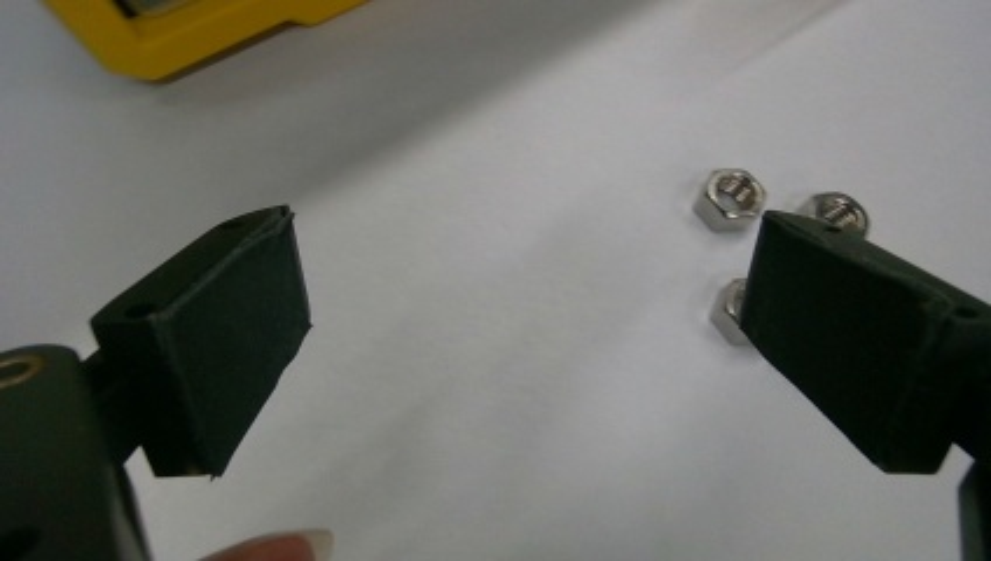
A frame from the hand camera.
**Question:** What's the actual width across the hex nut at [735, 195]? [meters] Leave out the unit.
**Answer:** 0.023

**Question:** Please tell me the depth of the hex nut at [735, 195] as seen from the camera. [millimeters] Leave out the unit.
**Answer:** 187

